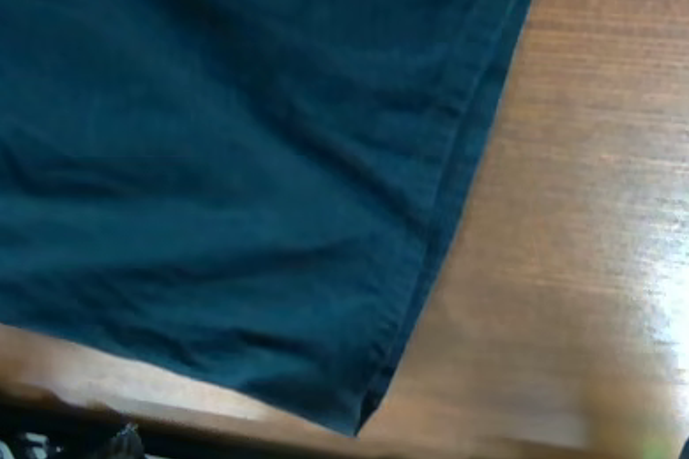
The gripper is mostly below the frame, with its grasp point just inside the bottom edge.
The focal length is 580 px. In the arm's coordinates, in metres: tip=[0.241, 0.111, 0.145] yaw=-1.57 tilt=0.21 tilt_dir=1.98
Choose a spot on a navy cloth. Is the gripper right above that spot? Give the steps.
Navy cloth: pixel (175, 112)
Going straight down, the gripper lands at: (488, 145)
Error right in the picture: about -0.135 m
Error up in the picture: about 0.005 m
Picture right, in the arm's axes = (cos(yaw), sin(yaw)) = (cos(-1.57), sin(-1.57)) = (0.001, -1.000)
Picture up, in the arm's axes = (-sin(yaw), cos(yaw)) = (1.000, 0.001)
Move = error right * picture right + error up * picture up = -0.135 * (0.001, -1.000) + 0.005 * (1.000, 0.001) = (0.005, 0.135) m
Goal = tip + move = (0.241, 0.111) + (0.005, 0.135) = (0.246, 0.246) m
Distance to move = sqrt(0.005^2 + 0.135^2) = 0.135 m
Lined up (within 0.02 m)? 0.135 >= 0.02, so no
